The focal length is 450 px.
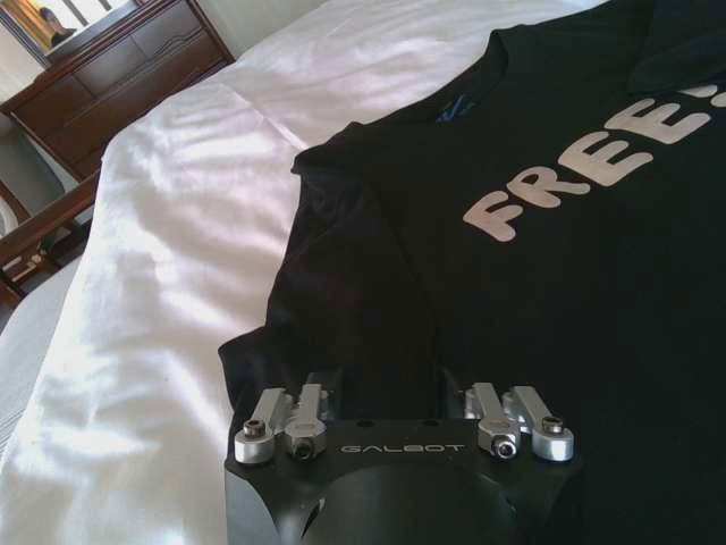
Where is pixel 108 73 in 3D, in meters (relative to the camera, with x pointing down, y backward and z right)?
(-1.112, -2.402, -1.391)

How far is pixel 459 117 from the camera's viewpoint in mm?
402

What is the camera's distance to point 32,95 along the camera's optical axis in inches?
91.46

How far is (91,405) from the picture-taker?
13.34 inches

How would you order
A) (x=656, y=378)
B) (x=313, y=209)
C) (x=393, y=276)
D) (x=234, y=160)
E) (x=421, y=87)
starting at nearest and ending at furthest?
(x=656, y=378) → (x=393, y=276) → (x=313, y=209) → (x=421, y=87) → (x=234, y=160)

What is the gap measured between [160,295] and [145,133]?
0.839 metres

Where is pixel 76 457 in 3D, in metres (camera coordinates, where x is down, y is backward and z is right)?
(0.122, -0.302, -0.197)

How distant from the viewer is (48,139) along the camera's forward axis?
243.0cm

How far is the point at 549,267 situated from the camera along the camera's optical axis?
235 mm

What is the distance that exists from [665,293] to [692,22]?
28.1 centimetres

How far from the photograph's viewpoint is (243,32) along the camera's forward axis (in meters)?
2.956

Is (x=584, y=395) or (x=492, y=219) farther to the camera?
(x=492, y=219)

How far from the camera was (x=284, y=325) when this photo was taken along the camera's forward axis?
271 mm

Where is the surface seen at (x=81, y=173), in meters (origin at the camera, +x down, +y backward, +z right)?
(-0.606, -2.556, -1.636)

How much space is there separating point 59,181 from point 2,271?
5.658 ft

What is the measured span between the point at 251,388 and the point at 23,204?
272.4 centimetres

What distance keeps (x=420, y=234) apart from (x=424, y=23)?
0.475 metres

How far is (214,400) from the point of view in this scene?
0.287 metres

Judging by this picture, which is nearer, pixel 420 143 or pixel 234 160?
pixel 420 143

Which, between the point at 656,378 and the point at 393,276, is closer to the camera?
the point at 656,378

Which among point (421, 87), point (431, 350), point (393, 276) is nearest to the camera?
point (431, 350)

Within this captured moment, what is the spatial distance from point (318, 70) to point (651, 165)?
0.600 metres

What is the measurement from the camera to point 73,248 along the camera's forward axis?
279.8 cm
